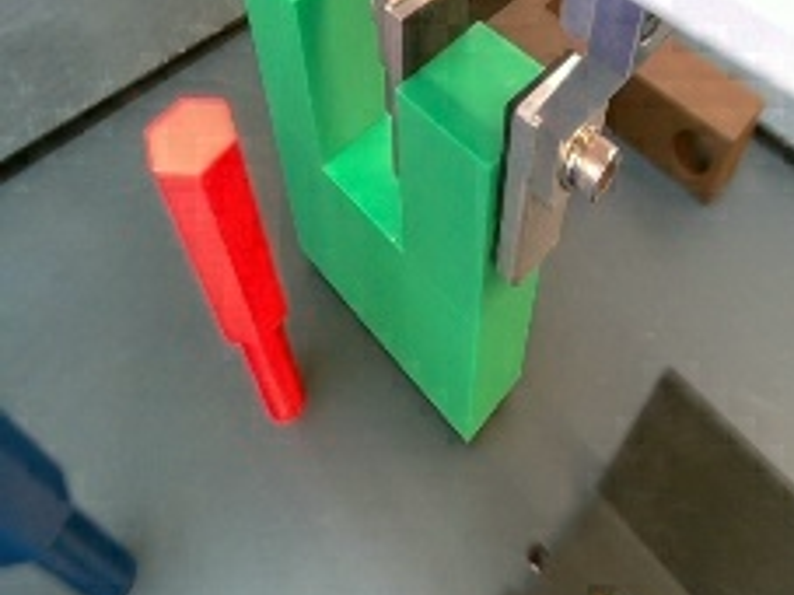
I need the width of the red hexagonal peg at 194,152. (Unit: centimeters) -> 2.0
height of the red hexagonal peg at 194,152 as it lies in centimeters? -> 10.0
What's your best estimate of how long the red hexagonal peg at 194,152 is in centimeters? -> 9.7
